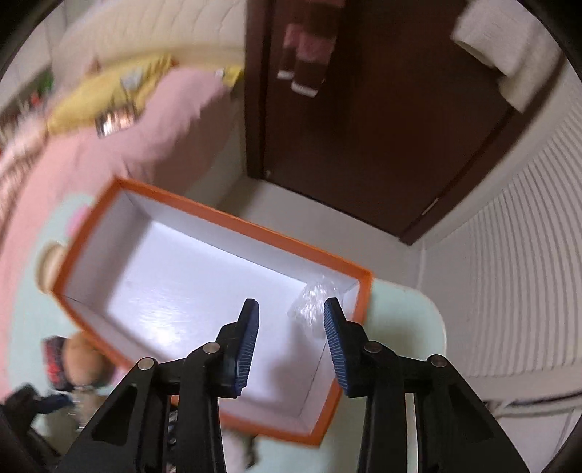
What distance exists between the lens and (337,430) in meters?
0.150

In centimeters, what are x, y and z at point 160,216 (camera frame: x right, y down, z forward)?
(-12.7, -2.9, 19.0)

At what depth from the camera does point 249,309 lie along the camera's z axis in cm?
10.5

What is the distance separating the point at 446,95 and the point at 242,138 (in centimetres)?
70.6

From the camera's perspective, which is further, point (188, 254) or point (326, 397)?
point (188, 254)

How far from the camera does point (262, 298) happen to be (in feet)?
0.647

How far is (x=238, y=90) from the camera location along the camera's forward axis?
22.33 inches

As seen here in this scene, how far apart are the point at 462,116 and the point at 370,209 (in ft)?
1.752

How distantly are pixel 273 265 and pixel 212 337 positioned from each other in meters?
0.084

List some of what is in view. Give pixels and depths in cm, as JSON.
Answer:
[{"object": "orange box", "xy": [204, 277], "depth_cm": 19.7}, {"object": "dark door", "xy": [364, 127], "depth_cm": 57.2}]

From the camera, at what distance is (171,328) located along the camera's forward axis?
171mm

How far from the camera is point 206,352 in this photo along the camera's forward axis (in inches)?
2.84

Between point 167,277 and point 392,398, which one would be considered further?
point 167,277

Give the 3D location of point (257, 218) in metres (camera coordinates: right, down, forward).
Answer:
(-0.138, -0.112, 0.891)

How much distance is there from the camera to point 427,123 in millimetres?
463

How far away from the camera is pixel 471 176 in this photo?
501 mm

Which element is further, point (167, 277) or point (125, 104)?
point (125, 104)

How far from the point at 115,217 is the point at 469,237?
0.821 m
